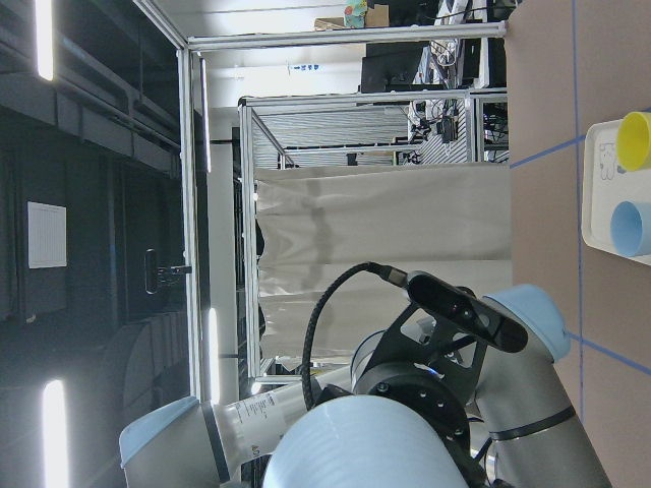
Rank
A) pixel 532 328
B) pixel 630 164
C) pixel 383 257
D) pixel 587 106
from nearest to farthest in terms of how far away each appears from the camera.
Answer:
pixel 532 328 < pixel 630 164 < pixel 587 106 < pixel 383 257

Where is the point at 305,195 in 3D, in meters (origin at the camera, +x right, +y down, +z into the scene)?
(-0.086, -0.191, 1.915)

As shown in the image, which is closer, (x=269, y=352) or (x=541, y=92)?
(x=541, y=92)

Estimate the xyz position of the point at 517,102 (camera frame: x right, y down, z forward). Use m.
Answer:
(0.504, -0.371, 1.243)

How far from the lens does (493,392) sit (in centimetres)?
41.1

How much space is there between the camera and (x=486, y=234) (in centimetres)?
188.1

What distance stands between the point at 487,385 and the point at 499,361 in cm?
2.5

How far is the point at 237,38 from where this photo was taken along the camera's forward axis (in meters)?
1.338

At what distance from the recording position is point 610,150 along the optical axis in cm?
80.5

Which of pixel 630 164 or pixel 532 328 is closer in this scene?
pixel 532 328

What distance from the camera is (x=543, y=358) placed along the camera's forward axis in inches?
16.14

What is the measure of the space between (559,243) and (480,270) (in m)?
0.842

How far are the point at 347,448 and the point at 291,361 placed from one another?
1.982 m

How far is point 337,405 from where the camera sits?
0.829ft

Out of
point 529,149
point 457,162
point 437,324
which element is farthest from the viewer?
point 457,162

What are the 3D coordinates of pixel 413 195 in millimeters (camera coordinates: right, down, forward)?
(346, -187, 1878)

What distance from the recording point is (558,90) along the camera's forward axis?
1.003m

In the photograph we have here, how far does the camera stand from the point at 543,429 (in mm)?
392

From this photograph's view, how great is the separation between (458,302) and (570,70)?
0.830 m

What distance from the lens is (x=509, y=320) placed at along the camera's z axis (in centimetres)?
33.4

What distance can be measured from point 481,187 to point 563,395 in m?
1.550

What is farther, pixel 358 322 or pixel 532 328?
pixel 358 322

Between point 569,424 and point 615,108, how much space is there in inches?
24.33
